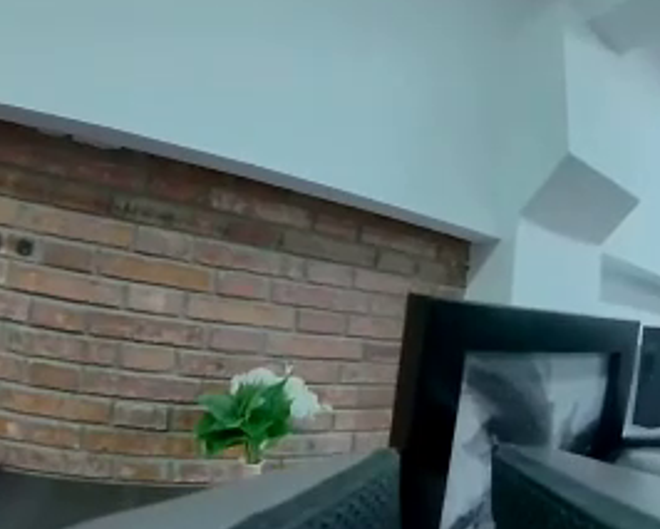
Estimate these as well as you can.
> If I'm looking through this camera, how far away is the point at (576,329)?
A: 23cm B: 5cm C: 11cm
C
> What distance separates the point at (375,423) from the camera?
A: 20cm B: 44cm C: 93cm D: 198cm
C
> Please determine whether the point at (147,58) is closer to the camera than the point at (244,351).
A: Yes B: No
A
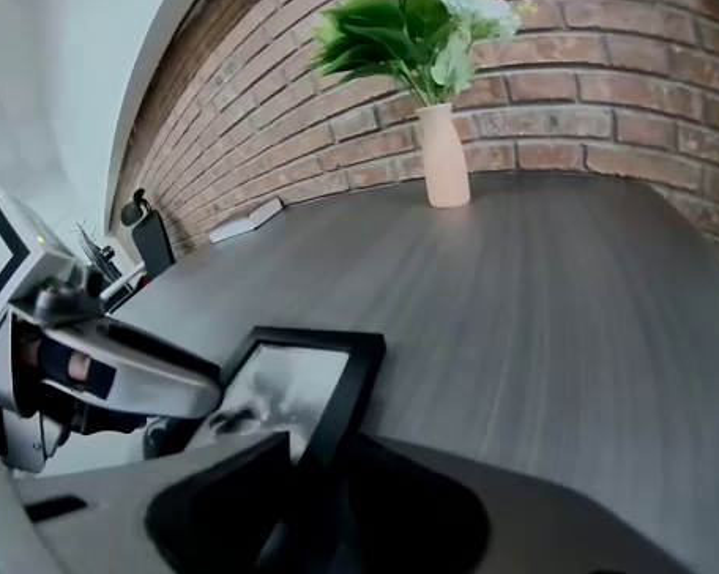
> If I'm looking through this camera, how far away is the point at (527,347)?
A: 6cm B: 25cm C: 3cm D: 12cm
D
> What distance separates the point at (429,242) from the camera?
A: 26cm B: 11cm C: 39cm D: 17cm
A
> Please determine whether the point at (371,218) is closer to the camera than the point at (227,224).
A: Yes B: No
A
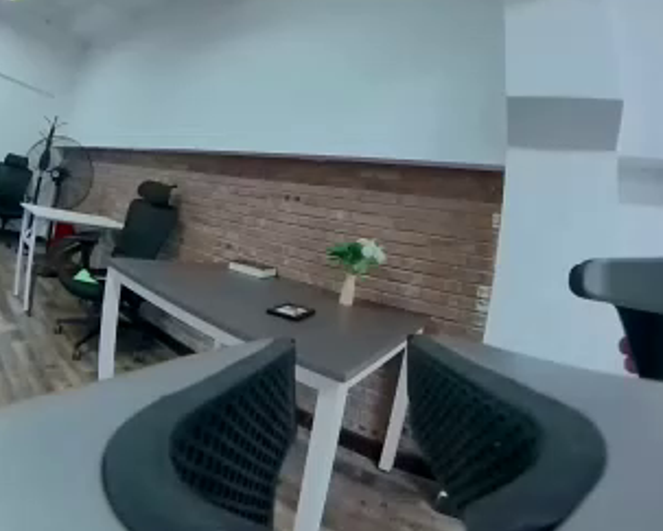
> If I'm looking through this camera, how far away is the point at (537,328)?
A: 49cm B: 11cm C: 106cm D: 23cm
C
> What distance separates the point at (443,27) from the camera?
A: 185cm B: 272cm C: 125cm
C
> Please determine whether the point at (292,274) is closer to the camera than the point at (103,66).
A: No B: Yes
B
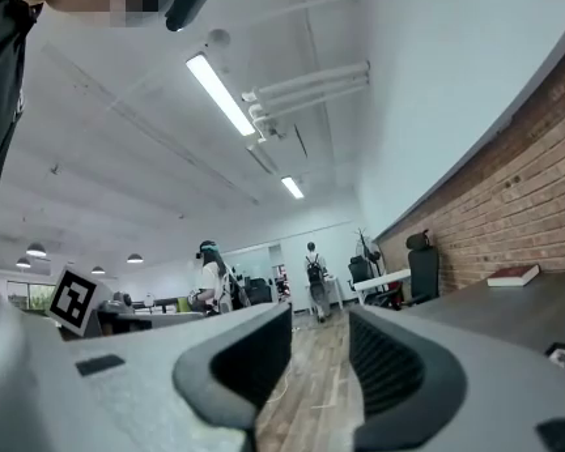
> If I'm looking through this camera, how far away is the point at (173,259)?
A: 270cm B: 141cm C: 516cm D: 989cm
C
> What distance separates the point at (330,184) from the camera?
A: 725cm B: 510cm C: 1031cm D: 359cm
B
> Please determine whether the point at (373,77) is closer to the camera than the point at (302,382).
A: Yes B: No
A
